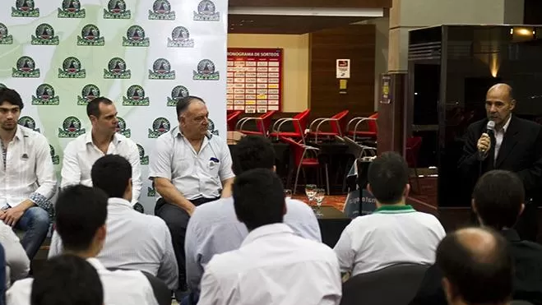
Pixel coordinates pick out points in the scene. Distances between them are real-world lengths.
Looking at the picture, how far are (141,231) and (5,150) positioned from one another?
96.8 inches

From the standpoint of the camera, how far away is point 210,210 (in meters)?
3.71

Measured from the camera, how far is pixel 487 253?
2025 millimetres

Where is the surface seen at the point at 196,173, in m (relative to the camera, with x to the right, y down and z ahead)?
(-0.52, 0.15, 5.90)

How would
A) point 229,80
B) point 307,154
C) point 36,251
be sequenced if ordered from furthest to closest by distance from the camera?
point 229,80, point 307,154, point 36,251

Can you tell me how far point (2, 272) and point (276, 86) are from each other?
15.3 m

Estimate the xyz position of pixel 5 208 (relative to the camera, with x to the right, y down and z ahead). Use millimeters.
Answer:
(-1767, 372, 5574)

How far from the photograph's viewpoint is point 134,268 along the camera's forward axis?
3.52 m

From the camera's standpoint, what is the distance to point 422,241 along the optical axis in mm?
3462

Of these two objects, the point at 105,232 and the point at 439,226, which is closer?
the point at 105,232

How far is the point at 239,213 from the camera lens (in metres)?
2.92

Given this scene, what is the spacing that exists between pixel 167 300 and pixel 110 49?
353 cm

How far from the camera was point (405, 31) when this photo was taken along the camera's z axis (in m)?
8.29

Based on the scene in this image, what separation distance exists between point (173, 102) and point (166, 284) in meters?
3.19

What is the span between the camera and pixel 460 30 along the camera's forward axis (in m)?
6.98

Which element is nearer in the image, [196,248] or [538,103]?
[196,248]

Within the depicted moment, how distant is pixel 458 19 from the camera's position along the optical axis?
27.2 ft

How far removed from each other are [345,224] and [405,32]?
2.86 m

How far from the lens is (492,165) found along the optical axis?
6.09 meters

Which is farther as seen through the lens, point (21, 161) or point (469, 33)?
point (469, 33)

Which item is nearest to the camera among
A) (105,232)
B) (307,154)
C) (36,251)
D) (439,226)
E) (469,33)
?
(105,232)

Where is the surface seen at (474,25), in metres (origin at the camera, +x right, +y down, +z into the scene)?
(1.64, -1.02, 6.99)

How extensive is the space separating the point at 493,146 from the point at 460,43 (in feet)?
4.14
